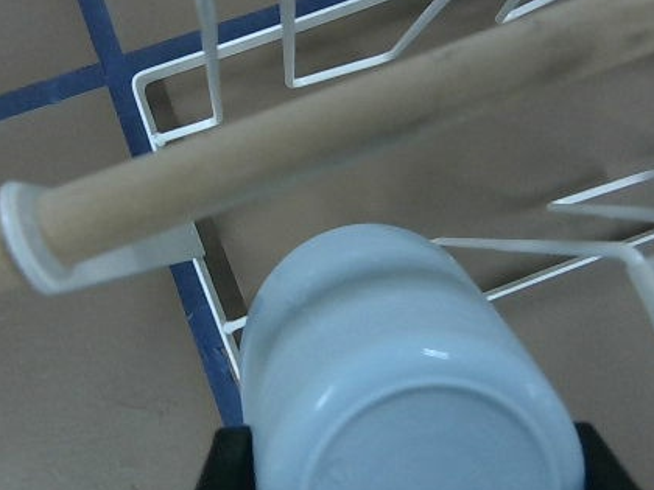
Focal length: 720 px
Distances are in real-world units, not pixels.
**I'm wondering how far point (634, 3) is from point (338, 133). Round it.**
approximately 5 centimeters

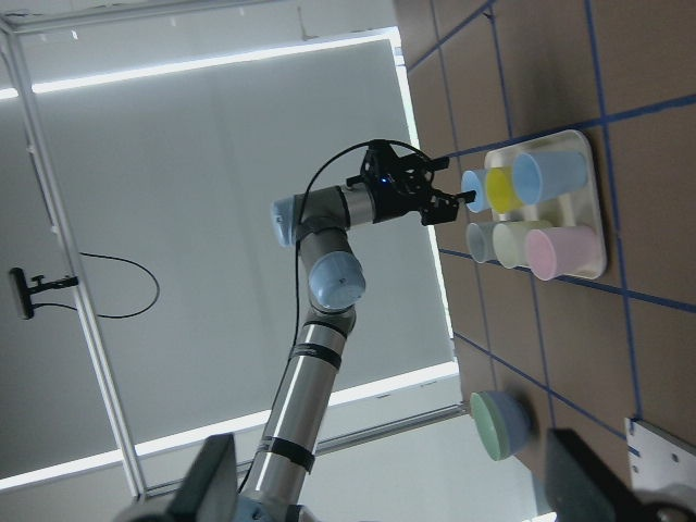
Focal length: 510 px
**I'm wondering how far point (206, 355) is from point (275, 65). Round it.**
approximately 136 centimeters

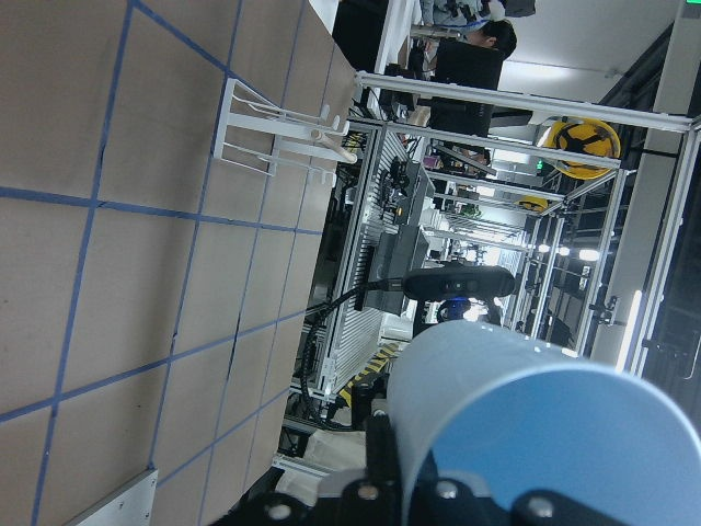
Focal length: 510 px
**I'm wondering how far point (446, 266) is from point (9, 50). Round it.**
approximately 43 centimeters

